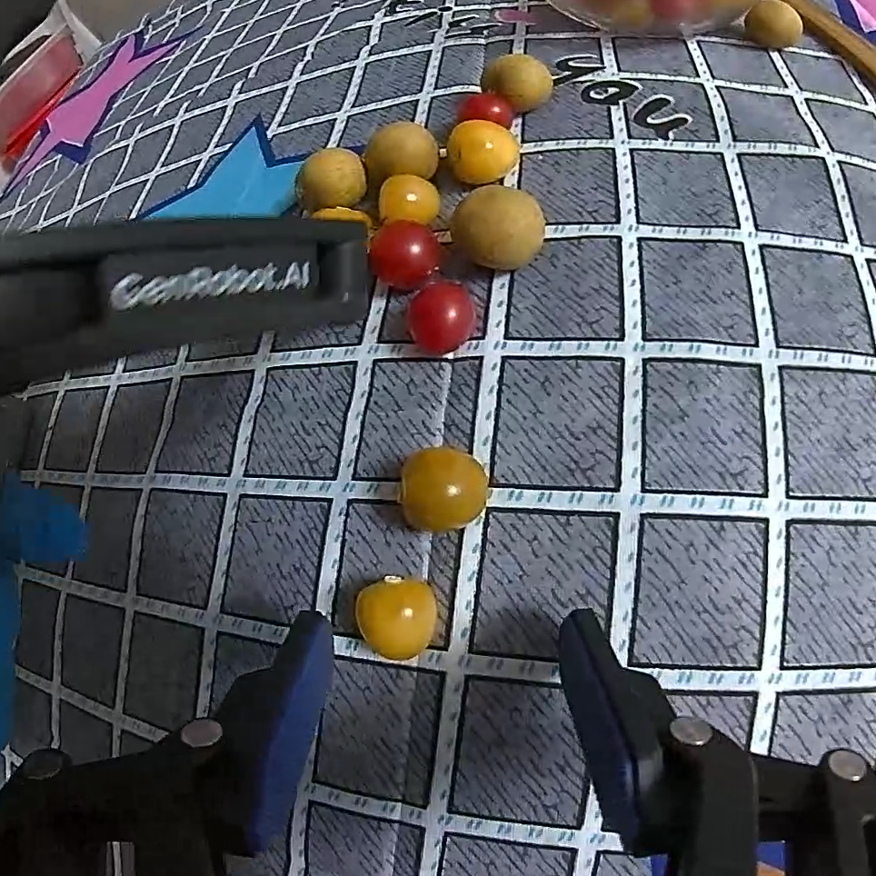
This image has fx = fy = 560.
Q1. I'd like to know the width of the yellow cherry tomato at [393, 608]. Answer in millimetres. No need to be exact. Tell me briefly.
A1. Maybe 20 millimetres.

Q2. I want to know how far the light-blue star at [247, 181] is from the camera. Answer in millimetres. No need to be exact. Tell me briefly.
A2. That's 214 millimetres.

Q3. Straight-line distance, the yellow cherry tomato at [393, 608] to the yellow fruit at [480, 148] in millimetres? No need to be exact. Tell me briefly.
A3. It comes to 145 millimetres.

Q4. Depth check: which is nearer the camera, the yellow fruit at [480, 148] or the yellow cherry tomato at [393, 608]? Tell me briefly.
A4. The yellow cherry tomato is closest.

